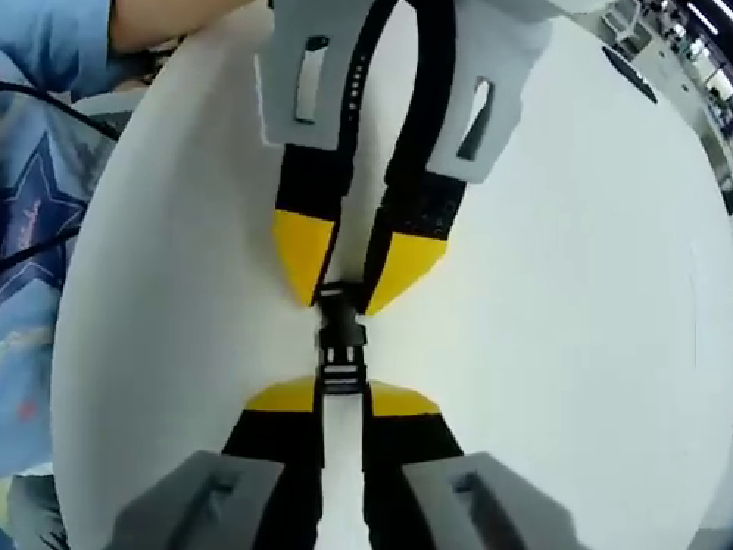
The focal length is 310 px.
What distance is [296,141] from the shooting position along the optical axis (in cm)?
8.6

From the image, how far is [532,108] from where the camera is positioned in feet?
0.667

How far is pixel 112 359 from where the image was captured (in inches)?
4.30

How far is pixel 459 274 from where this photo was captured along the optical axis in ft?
0.502

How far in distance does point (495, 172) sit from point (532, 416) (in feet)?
0.481

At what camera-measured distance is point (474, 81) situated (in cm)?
7.3

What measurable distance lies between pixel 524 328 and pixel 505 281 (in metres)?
0.029

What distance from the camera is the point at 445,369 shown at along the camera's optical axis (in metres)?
0.140

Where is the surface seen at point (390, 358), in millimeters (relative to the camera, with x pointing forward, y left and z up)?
(137, -11, -38)

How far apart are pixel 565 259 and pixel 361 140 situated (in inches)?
5.82

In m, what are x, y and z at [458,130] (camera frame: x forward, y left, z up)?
(0.085, -0.029, 0.044)

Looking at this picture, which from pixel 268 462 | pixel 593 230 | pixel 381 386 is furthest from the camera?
pixel 593 230

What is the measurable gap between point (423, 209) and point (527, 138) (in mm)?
155

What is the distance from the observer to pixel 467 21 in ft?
0.196

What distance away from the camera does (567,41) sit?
280 mm

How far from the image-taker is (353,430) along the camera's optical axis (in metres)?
0.127

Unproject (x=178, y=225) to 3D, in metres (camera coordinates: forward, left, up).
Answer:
(0.131, 0.092, 0.023)

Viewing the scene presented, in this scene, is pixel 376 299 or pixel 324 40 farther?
pixel 376 299

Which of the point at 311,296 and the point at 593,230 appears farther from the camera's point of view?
the point at 593,230

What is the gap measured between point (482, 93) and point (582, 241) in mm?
131

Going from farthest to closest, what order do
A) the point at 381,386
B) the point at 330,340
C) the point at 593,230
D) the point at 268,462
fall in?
1. the point at 593,230
2. the point at 330,340
3. the point at 381,386
4. the point at 268,462

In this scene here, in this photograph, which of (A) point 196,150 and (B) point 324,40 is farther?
(A) point 196,150

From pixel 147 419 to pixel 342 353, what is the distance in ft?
0.328
